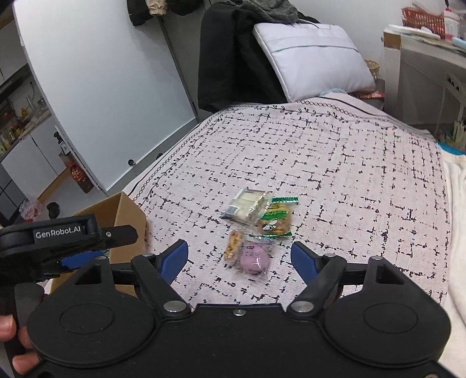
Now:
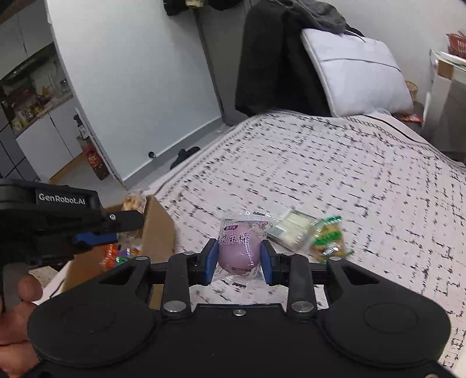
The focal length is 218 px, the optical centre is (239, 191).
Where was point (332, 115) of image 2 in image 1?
[288, 101]
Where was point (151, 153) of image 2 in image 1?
[130, 161]
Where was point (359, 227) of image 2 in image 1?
[312, 199]
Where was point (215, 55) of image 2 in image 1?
[183, 59]
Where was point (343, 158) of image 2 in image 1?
[298, 139]
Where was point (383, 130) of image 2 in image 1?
[338, 108]
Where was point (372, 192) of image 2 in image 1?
[326, 166]
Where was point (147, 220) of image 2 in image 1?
[117, 213]
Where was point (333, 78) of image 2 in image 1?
[285, 66]
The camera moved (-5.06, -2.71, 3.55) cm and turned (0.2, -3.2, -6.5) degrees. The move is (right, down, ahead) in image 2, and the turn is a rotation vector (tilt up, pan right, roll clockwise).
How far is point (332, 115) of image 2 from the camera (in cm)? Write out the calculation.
In image 1: (288, 101)
Lens distortion: too large to triangulate
Depth: about 50.3 cm
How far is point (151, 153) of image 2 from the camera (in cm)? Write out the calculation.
In image 1: (130, 161)
Lens distortion: too large to triangulate
Depth: about 137.0 cm
